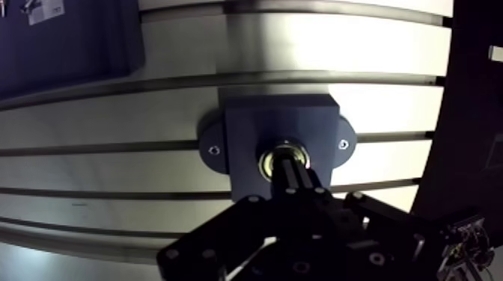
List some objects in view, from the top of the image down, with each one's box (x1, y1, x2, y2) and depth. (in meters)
- dark blue block: [0, 0, 144, 99]; 0.172 m
- dark blue block: [224, 94, 339, 201]; 0.183 m
- silver metal part: [338, 139, 350, 150]; 0.208 m
- silver metal part: [208, 146, 221, 155]; 0.211 m

